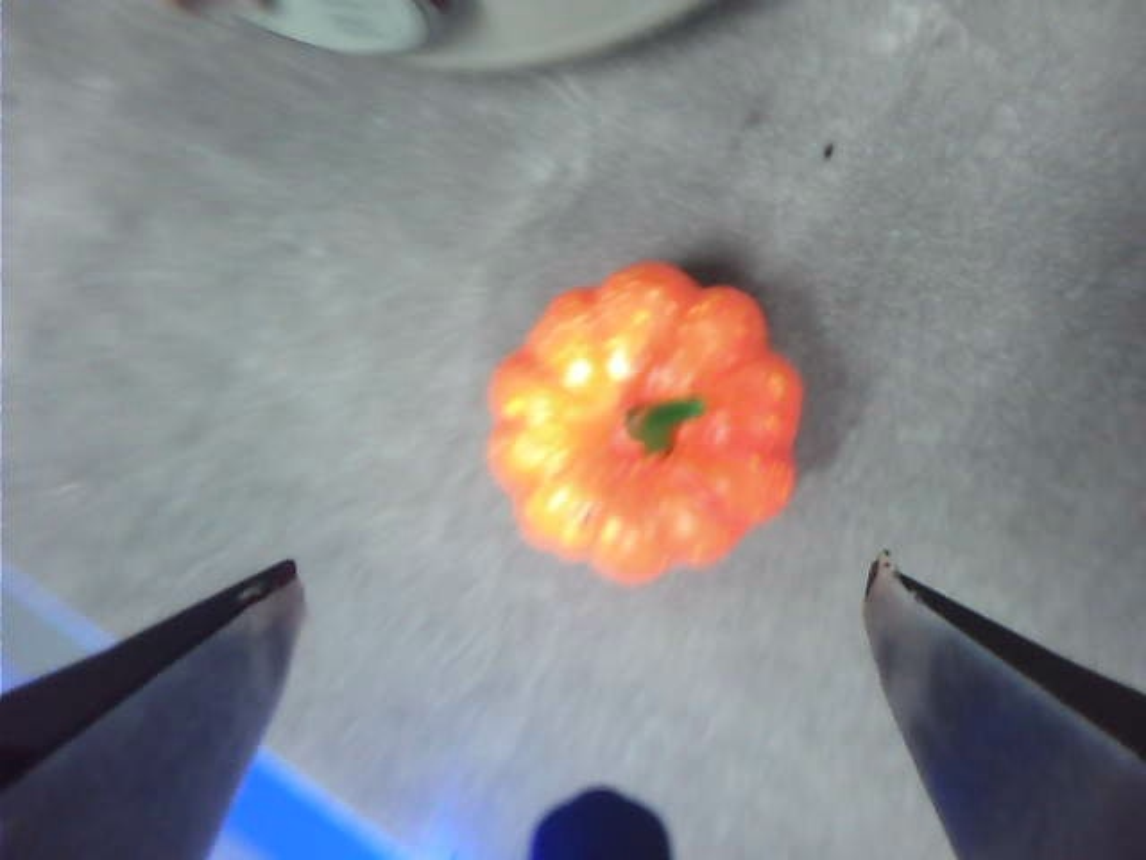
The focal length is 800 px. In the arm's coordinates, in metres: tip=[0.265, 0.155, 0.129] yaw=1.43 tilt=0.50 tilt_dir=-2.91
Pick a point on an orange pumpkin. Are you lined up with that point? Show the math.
Orange pumpkin: pixel (647, 404)
Going straight down, the gripper lands at: (639, 557)
Offset right in the image ≈ 0.003 m
Offset up in the image ≈ 0.038 m
Image right, in the arm's axes = (cos(yaw), sin(yaw)) = (cos(1.43), sin(1.43)) = (0.140, 0.990)
Image up, in the arm's axes = (-sin(yaw), cos(yaw)) = (-0.990, 0.140)
Move = offset right × image right + offset up × image up = 0.003 × (0.140, 0.990) + 0.038 × (-0.990, 0.140) = (-0.037, 0.008) m
New position = tip + move = (0.265, 0.155) + (-0.037, 0.008) = (0.228, 0.163) m
Length of the move = √((-0.037)² + 0.008²) = 0.038 m
Lined up (within 0.02 m)? 0.038 ≥ 0.02, so no
